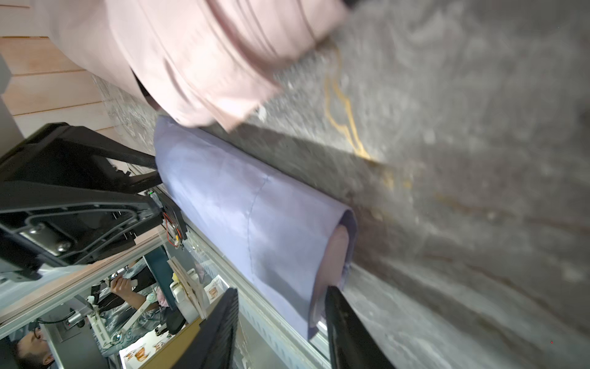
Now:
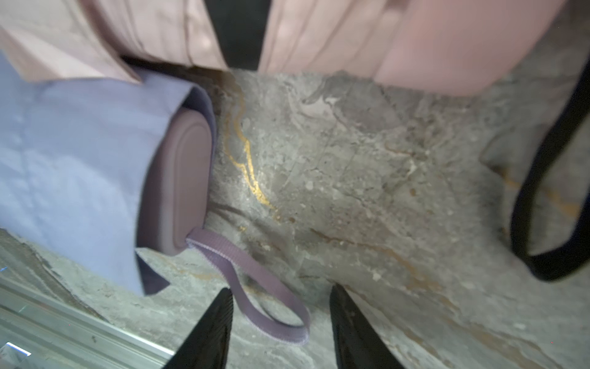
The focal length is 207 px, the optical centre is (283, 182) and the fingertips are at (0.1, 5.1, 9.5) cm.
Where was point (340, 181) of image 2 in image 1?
[482, 124]
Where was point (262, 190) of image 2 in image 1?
[368, 152]
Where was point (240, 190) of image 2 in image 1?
[345, 154]
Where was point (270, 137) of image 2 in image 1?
[372, 88]
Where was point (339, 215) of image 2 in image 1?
[483, 175]
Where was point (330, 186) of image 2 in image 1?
[464, 134]
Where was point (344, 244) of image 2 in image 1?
[495, 216]
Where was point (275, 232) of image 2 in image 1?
[386, 199]
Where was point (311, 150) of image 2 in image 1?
[429, 89]
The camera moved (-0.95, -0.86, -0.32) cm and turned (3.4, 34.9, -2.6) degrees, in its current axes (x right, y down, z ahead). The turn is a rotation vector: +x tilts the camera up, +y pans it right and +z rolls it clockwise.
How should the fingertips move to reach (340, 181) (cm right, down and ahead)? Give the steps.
Match in image 1: (482, 124)
Lens distortion: small, but non-square pixels can throw off triangulation
Depth ≈ 7.9 cm
Right of the camera = (x − centre x) × depth / focal length = (340 − 283) × 7.9 / 207 = 2.2 cm
Down from the camera = (y − centre y) × depth / focal length = (181 − 182) × 7.9 / 207 = 0.0 cm
Offset = (right, down, depth) − fingertips = (2.2, 0.0, 7.9) − (0.1, 5.1, 9.5) = (2.1, -5.1, -1.6) cm
Between the fingers? no
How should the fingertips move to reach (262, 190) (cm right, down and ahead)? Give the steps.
Match in image 1: (368, 152)
Lens distortion: small
With the camera's turn undone = (368, 152) rotated by (-3.4, -34.9, 2.6) degrees = (238, 167)
Parallax in x = 238 − 262 = -24 px
Pixels from centre = 238 − 283 = -45 px
Depth = (focal length × move right − pixels from centre × move ahead) / parallax = (207 × (-0.95) − (-45) × (-0.32)) / (-24) = (-196.65 − 14.4) / (-24) = -211.05 / (-24) = 8.8 cm
Right of the camera = (x − centre x) × depth / focal length = (262 − 283) × 8.8 / 207 = -0.9 cm
Down from the camera = (y − centre y) × depth / focal length = (190 − 182) × 8.8 / 207 = 0.3 cm
Offset = (right, down, depth) − fingertips = (-0.9, 0.3, 8.8) − (0.1, 5.1, 9.5) = (-1.0, -4.8, -0.7) cm
Between the fingers? no
